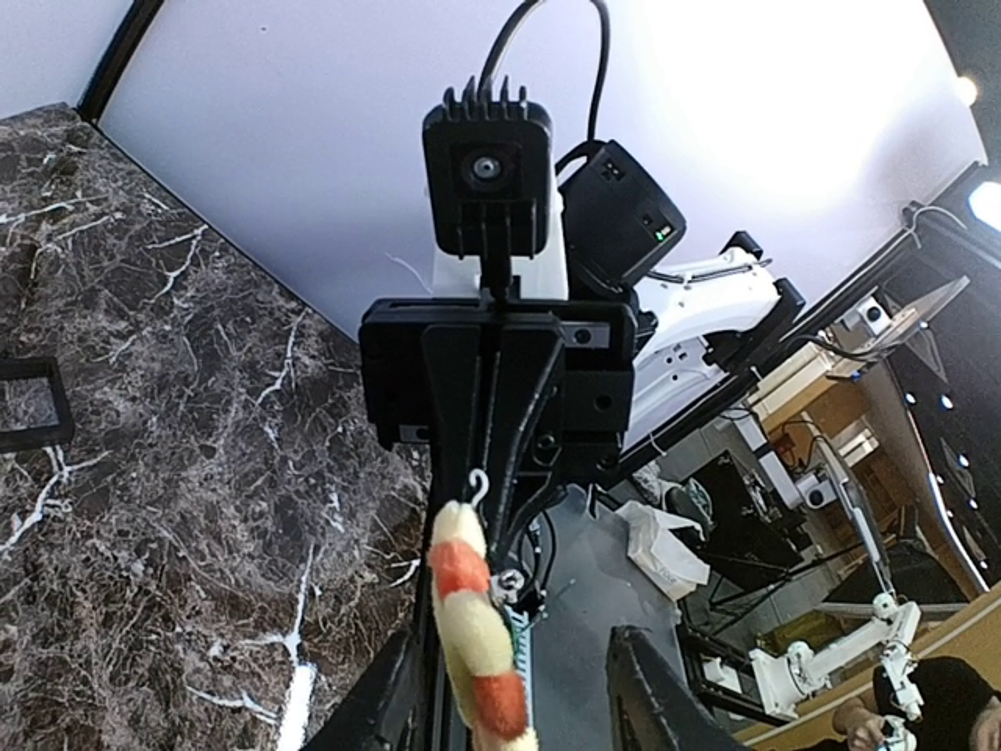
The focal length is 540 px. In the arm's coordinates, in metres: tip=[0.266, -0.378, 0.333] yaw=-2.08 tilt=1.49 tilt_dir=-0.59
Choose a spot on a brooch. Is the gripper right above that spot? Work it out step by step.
Brooch: pixel (474, 620)
Spot straight below the gripper: (506, 656)
Error right in the image ~ -0.009 m
Error up in the image ~ 0.004 m
Image right, in the arm's axes = (cos(yaw), sin(yaw)) = (cos(-2.08), sin(-2.08)) = (-0.487, -0.873)
Image up, in the arm's axes = (-sin(yaw), cos(yaw)) = (0.873, -0.487)
Move = error right * image right + error up * image up = -0.009 * (-0.487, -0.873) + 0.004 * (0.873, -0.487) = (0.008, 0.006) m
New position = tip + move = (0.266, -0.378) + (0.008, 0.006) = (0.274, -0.372) m
Length of the move = sqrt(0.008**2 + 0.006**2) = 0.010 m
Lined up (within 0.02 m)? 0.010 < 0.02, so yes
